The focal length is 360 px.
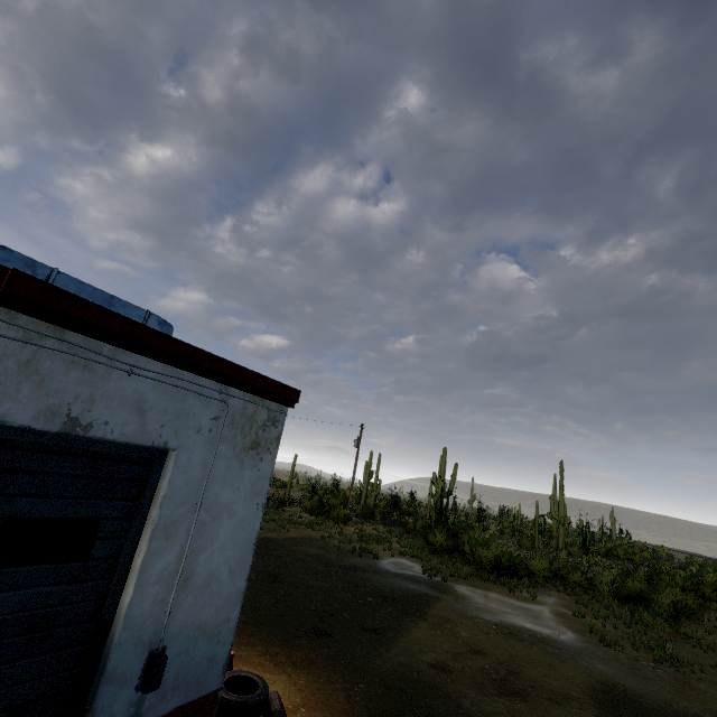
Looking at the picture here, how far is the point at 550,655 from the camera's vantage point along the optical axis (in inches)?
380

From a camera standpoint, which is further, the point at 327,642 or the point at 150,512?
the point at 327,642

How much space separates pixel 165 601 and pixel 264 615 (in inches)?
250

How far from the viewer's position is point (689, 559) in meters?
55.5

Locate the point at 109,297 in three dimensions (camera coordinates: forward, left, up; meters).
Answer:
(4.24, 2.95, 0.72)

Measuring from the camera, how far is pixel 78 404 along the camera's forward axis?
295 centimetres

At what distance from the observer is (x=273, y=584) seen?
11062 millimetres

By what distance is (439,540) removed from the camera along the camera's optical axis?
2331 centimetres

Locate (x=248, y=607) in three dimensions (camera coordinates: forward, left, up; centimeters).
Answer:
(880, 271, -612)

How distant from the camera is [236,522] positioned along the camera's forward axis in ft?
13.7

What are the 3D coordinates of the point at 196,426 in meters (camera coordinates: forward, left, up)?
(3.79, 1.71, -0.72)

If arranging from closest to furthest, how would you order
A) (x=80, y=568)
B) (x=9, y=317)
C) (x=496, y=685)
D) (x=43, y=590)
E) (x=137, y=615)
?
(x=9, y=317)
(x=43, y=590)
(x=80, y=568)
(x=137, y=615)
(x=496, y=685)

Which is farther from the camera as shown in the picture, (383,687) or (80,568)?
(383,687)

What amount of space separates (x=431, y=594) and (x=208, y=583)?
1275cm

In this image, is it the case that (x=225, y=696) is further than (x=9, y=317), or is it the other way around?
(x=225, y=696)

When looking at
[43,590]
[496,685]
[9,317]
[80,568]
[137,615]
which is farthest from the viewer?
[496,685]

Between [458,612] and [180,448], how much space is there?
12.6m

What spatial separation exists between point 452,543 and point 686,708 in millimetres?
15966

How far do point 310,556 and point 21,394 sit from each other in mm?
15599

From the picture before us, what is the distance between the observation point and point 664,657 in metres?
11.2

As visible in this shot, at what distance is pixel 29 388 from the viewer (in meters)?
2.69

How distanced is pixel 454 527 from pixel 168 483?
36325 millimetres

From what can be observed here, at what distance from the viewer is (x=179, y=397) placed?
3.65m
